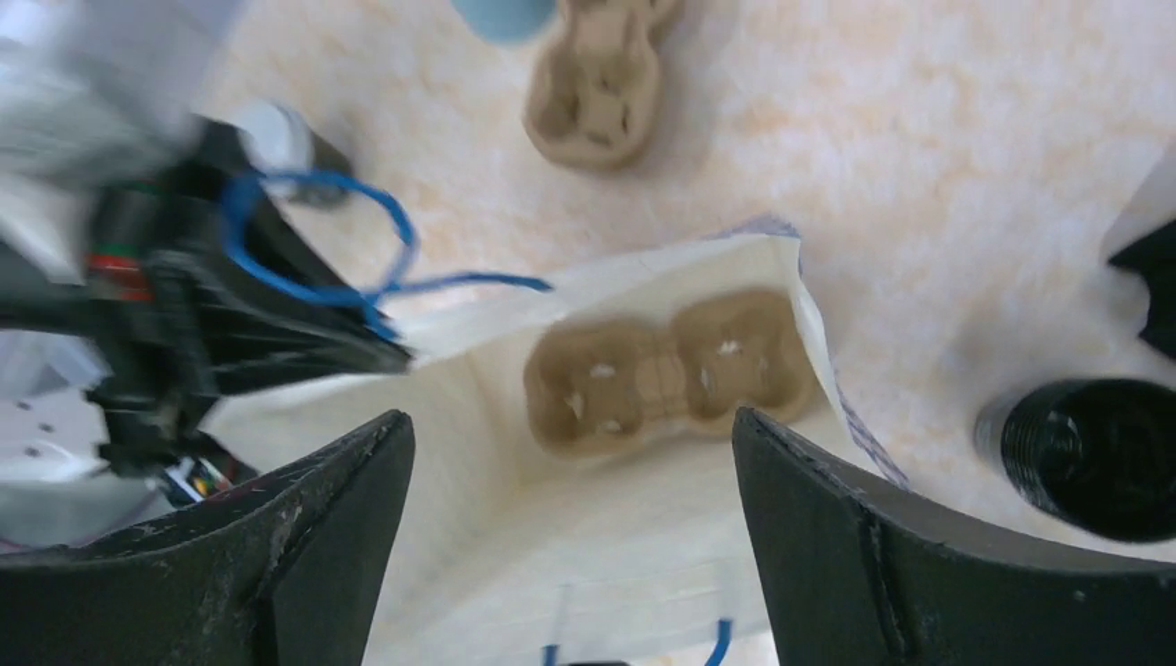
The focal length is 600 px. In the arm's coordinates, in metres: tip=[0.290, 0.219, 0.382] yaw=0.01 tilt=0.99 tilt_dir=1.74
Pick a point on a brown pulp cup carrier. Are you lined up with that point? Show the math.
Brown pulp cup carrier: pixel (594, 97)
Where the gripper would land if lowered straight down: (680, 406)
Gap right in the picture ≈ -0.069 m
Gap up in the picture ≈ 0.265 m
Picture right, in the arm's axes = (cos(yaw), sin(yaw)) = (cos(0.01), sin(0.01)) = (1.000, 0.010)
Picture up, in the arm's axes = (-sin(yaw), cos(yaw)) = (-0.010, 1.000)
Move = gap right × picture right + gap up × picture up = -0.069 × (1.000, 0.010) + 0.265 × (-0.010, 1.000) = (-0.072, 0.264) m
Goal = tip + move = (0.290, 0.219) + (-0.072, 0.264) = (0.218, 0.483) m
Distance to move = √((-0.072)² + 0.264²) = 0.274 m
Lined up (within 0.02 m)? 0.274 ≥ 0.02, so no
